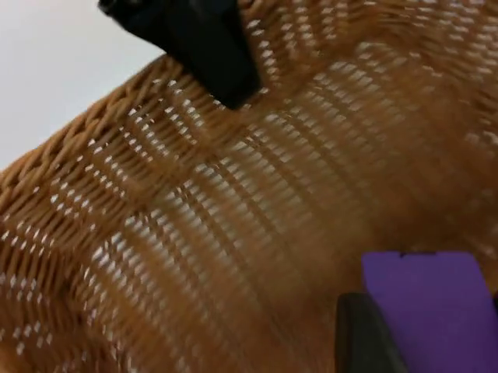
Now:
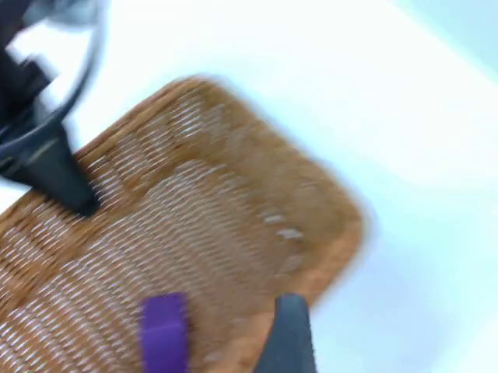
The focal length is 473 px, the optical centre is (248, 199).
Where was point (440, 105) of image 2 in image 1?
out of view
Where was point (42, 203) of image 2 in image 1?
[173, 73]
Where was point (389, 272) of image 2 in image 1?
out of view
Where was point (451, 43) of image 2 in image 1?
out of view
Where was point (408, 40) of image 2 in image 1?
out of view
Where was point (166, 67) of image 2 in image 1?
out of view
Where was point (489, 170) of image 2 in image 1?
out of view
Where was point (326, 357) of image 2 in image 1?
out of view
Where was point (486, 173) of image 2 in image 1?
out of view
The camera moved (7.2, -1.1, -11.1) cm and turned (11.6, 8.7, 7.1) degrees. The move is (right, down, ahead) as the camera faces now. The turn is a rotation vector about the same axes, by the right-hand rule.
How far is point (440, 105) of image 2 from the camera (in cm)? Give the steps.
Match in image 1: out of view, so can't triangulate
Depth by eye ~ 57.0 cm
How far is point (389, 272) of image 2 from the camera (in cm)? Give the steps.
Match in image 1: out of view, so can't triangulate
Depth by eye ~ 47.2 cm
